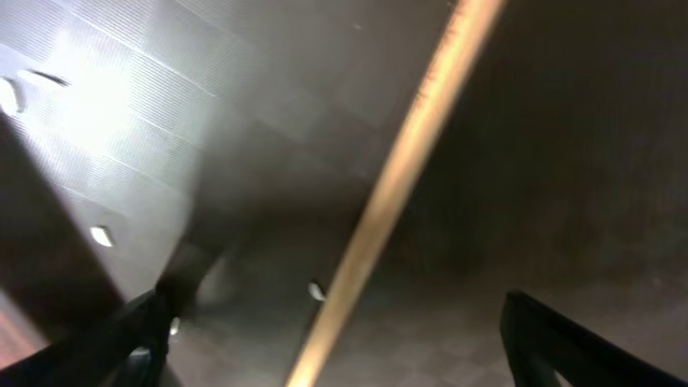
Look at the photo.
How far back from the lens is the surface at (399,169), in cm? 8.9 centimeters
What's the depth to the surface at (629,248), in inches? 4.4 inches
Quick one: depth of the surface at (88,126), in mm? 76 millimeters
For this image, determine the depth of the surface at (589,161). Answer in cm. 9.5 centimeters
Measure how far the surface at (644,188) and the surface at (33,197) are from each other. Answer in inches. 6.4 inches
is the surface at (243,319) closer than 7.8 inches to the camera yep
